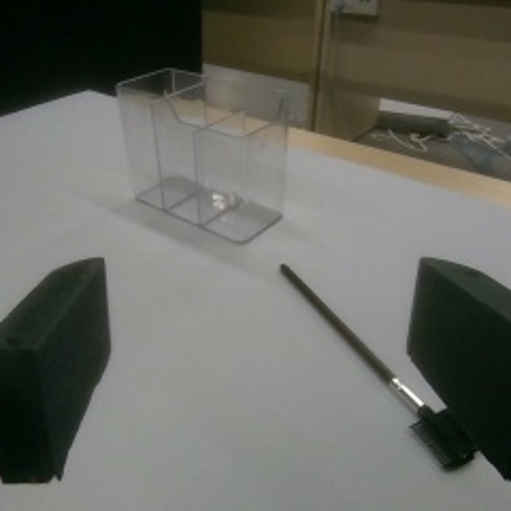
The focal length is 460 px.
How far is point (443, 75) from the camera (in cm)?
148.7
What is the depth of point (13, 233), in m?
0.38
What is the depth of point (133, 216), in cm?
39.4
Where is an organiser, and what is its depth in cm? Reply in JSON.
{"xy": [224, 111], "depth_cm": 37.4}
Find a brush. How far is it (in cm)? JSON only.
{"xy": [437, 431], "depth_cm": 21.6}
